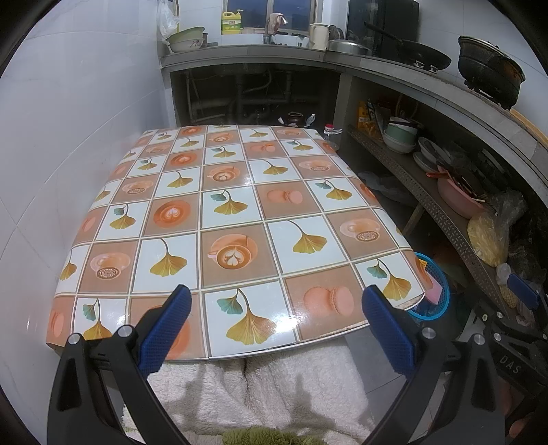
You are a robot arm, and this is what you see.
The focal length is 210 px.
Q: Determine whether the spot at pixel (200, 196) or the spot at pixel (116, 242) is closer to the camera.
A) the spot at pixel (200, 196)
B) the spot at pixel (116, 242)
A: B) the spot at pixel (116, 242)
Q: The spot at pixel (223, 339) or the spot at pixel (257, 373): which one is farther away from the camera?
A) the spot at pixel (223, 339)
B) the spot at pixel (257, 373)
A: B) the spot at pixel (257, 373)
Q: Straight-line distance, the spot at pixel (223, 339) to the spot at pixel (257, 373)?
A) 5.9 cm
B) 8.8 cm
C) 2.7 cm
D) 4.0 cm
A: B) 8.8 cm
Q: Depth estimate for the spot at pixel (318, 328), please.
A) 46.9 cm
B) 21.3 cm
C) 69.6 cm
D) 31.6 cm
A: B) 21.3 cm
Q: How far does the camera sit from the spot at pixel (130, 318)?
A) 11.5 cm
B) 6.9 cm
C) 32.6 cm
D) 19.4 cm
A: D) 19.4 cm
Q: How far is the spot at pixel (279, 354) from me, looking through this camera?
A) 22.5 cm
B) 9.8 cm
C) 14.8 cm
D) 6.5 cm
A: A) 22.5 cm
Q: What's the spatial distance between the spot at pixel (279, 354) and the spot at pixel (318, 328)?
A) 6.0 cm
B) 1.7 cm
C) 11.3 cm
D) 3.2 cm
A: A) 6.0 cm
